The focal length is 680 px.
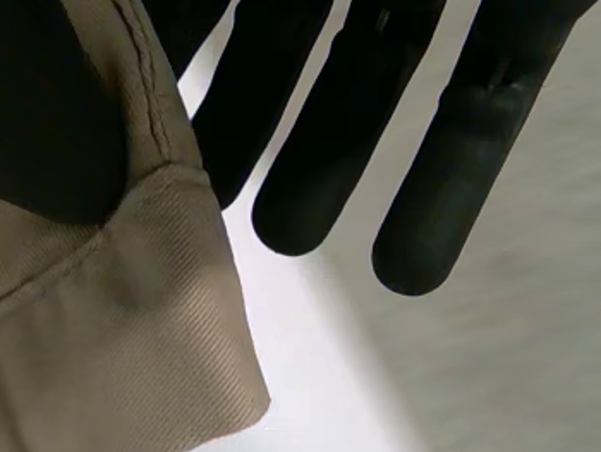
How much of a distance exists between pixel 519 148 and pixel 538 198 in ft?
0.148

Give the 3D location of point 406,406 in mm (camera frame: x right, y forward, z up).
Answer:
(102, 673, -177)

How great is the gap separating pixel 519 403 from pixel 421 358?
0.306ft

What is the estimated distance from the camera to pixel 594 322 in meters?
0.603

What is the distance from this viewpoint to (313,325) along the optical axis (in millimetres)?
606

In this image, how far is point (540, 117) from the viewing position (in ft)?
1.965

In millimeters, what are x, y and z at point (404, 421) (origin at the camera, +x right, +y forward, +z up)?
(101, 674, -193)

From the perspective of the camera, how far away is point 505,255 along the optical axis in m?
0.622

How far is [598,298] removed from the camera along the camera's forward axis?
1.969 feet

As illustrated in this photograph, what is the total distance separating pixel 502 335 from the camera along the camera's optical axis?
0.632 metres

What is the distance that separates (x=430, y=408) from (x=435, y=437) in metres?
0.030

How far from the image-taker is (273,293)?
573 mm

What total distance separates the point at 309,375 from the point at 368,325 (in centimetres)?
13.6

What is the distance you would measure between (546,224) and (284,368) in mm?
260

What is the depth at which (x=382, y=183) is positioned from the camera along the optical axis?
654 millimetres

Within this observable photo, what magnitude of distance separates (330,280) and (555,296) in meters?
0.202

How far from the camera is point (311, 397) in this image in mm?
541

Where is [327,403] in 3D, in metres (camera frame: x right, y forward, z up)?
(0.021, 0.558, -0.146)
